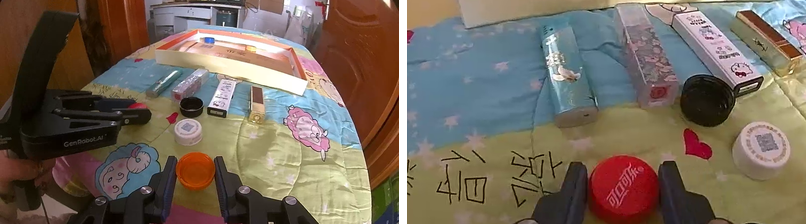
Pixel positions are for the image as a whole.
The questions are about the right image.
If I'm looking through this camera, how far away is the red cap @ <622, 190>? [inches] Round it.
around 4 inches
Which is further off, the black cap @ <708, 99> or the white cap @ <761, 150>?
the black cap
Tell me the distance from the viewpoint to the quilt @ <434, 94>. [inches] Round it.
around 6 inches
